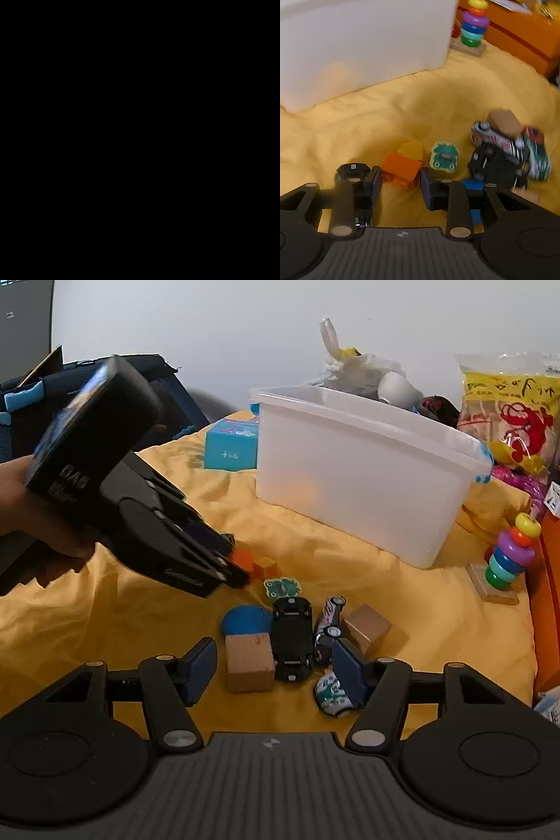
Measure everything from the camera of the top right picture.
Prompt: Can the hand, opened 1 cm, get around the green frog tile at (444, 157)?
Response: no

Prompt: Range to the orange brick at (402, 169), in centimeters? Tell me briefly.
Response: The orange brick at (402, 169) sits about 13.5 cm away.

